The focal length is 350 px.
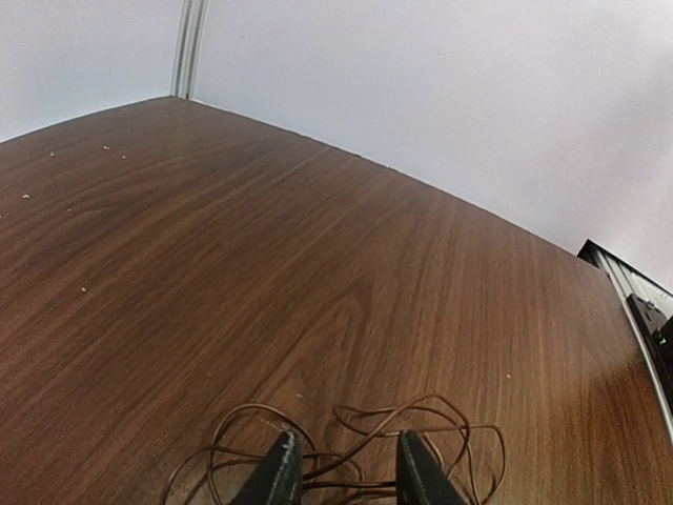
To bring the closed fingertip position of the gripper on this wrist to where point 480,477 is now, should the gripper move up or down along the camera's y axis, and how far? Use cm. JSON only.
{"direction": "down", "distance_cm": 4.6}

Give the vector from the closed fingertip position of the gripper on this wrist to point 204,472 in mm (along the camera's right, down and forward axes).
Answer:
(-54, 26, 17)

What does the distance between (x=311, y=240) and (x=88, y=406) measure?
18.1 centimetres

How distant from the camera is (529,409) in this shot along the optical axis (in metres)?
0.174

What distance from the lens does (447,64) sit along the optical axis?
0.396 metres

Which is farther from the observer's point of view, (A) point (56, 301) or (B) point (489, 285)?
(B) point (489, 285)

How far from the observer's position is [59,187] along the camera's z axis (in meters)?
0.220

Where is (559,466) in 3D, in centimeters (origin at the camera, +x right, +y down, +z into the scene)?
(11.5, 10.9, 14.5)

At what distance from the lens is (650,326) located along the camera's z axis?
0.277 metres

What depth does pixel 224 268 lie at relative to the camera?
0.205 m

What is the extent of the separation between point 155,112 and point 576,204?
598 mm

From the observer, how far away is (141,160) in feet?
0.945

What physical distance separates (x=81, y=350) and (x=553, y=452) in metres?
0.246

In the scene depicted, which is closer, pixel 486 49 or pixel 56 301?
pixel 56 301

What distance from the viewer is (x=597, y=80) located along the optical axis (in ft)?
1.086

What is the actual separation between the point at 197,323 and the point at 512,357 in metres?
0.191

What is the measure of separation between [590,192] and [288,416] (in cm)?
47.8

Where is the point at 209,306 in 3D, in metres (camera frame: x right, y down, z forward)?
(-0.072, 0.023, 0.178)

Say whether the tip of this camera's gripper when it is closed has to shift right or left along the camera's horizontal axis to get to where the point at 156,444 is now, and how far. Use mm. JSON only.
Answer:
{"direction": "left", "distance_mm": 75}

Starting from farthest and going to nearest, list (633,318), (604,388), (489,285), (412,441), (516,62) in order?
1. (516,62)
2. (633,318)
3. (489,285)
4. (604,388)
5. (412,441)

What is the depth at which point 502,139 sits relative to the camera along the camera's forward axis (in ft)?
1.376

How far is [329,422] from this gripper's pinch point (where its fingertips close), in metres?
0.054

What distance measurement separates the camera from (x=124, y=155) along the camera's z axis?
288 mm

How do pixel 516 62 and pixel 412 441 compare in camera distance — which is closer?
pixel 412 441

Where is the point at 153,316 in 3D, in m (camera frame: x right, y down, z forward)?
(-0.098, 0.027, 0.161)

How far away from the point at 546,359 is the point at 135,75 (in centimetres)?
62.8

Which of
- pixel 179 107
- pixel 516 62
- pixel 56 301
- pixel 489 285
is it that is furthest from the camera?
pixel 179 107
